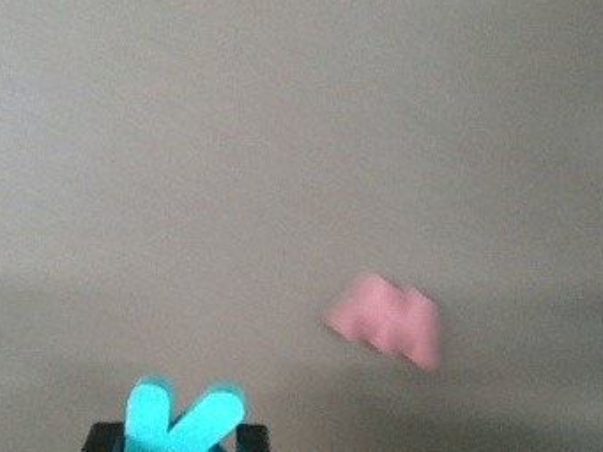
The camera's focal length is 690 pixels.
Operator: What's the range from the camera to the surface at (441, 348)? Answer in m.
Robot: approx. 0.252 m
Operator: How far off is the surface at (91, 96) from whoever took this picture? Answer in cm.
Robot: approx. 24.1 cm
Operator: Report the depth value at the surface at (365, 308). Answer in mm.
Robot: approx. 242 mm
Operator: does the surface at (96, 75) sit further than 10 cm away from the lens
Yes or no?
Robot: yes
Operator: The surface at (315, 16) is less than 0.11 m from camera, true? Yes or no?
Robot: no
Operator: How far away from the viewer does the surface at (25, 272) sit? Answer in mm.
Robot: approx. 241 mm
